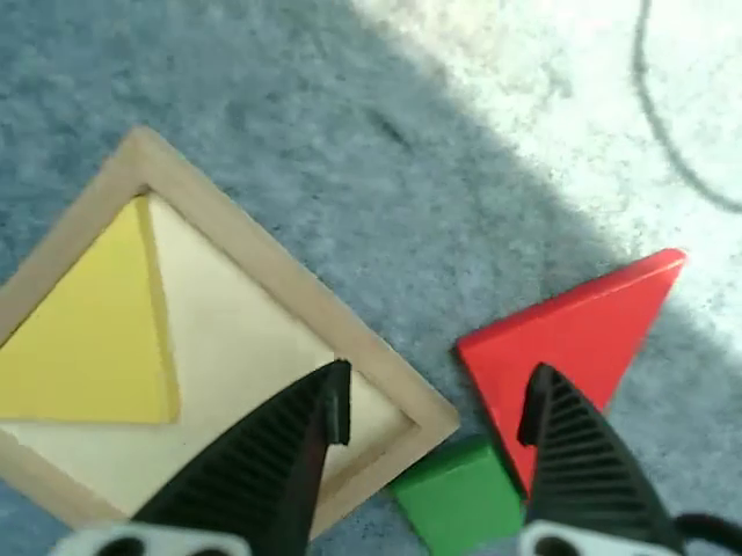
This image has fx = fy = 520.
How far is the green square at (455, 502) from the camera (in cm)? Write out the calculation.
Actual size ≈ 3.5 cm
Edge pixels: (413, 527), (505, 474)
Size in pixels = √((505 - 413)² + (527 - 474)²) = 106 px
Distance from the camera = focal length × actual size / size in pixels = 520 × 3.5 / 106 = 17.2 cm
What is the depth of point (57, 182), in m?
0.143
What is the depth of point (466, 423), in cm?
17.2
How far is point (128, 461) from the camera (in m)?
0.171
